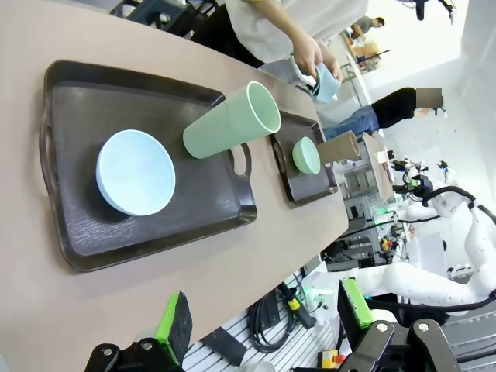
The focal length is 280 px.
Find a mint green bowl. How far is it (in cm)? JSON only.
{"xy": [305, 156], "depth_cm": 83.5}
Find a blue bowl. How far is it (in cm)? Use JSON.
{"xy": [135, 168], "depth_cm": 37.2}
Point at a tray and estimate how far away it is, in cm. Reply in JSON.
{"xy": [94, 101], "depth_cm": 38.0}
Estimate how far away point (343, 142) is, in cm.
88.1
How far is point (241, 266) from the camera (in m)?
0.610
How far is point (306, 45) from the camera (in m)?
0.721
